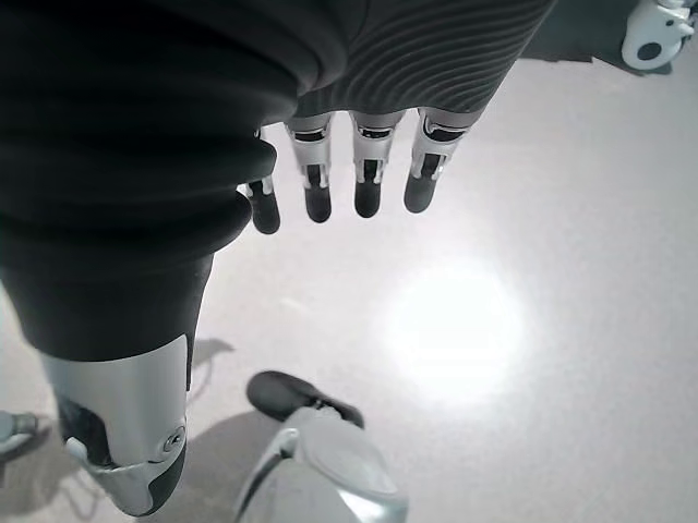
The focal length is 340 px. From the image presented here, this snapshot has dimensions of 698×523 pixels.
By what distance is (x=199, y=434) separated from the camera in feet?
1.477

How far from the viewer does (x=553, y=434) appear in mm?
443

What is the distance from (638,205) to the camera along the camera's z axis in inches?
19.57

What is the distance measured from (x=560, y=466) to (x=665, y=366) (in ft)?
0.655

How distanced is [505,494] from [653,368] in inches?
10.35

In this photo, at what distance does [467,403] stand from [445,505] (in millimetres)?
129

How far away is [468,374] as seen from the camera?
45.9 centimetres

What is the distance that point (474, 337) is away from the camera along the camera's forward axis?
1.531ft

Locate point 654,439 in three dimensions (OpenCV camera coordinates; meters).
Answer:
(0.409, 0.227, 0.431)

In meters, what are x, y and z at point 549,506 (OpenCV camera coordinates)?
(0.268, 0.312, 0.432)

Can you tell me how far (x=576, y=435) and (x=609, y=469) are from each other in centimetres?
5.7

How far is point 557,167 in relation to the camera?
1.662ft

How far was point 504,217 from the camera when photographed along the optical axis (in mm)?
496

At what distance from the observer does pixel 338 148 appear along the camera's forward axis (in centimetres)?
52.3

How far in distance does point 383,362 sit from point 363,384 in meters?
0.040

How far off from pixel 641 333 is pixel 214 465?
608 millimetres

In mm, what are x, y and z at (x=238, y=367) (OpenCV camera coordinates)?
(-146, 142, 467)

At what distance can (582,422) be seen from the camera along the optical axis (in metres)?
0.442
